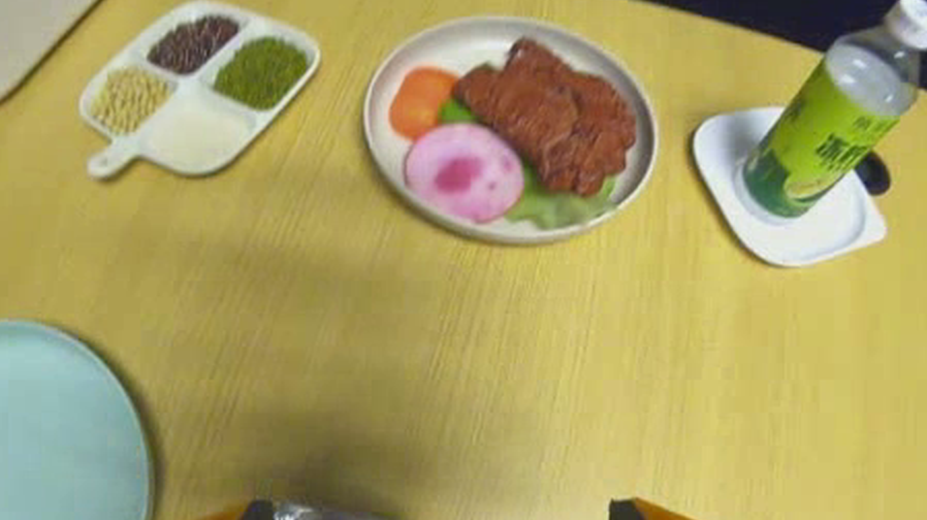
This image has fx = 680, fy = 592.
The span of the plate @ x=469, y=42 from edge to edge is 19.9 cm.
Measured point to point, the plate @ x=469, y=42 and the green bottle @ x=855, y=93 are 29.7 cm apart.
In this image, the depth of the plate @ x=469, y=42 is roughly 50.0 cm.
Checking the white coaster @ x=837, y=228 against the green bottle, the farther from the camera turns out to be the white coaster.
